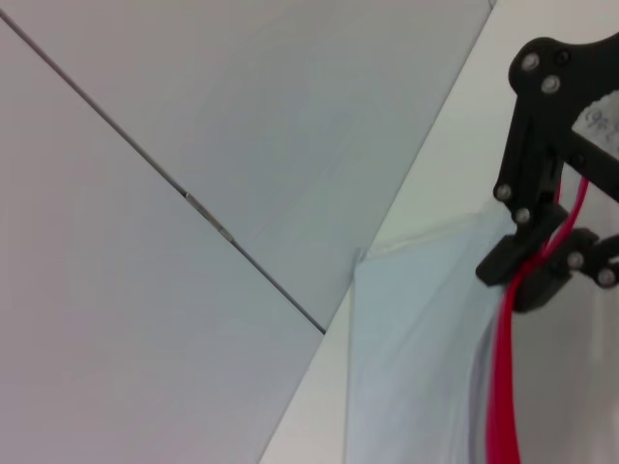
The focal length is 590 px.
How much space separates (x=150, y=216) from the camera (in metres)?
0.364

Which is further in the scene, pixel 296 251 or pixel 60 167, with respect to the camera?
pixel 296 251

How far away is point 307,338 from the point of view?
465 millimetres

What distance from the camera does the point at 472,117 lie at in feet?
1.803

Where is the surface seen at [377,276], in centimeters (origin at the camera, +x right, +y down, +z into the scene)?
(6.1, 3.5, 48.0)

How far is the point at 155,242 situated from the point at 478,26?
449mm

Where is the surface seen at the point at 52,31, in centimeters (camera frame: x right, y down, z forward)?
(-13.4, -10.9, 31.9)

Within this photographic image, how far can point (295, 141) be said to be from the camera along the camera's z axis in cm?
44.9

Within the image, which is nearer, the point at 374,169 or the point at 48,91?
the point at 48,91

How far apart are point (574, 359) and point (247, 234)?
223 mm

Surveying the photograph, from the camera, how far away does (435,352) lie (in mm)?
394

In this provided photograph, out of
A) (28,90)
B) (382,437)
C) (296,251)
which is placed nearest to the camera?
(28,90)

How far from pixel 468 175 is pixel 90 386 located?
0.336 metres

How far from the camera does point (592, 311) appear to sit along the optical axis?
356mm

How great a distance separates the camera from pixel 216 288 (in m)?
0.402

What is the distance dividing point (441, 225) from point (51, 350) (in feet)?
0.987

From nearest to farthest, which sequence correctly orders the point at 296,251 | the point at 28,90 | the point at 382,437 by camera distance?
1. the point at 28,90
2. the point at 382,437
3. the point at 296,251

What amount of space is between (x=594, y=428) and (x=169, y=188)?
10.94 inches

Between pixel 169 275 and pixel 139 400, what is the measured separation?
0.256 ft

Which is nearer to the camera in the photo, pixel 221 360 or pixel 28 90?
pixel 28 90

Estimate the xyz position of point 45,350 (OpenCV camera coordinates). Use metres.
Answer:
(-0.140, 0.063, 0.323)

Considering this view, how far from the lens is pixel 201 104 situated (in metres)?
0.387

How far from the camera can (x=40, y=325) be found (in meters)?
0.320
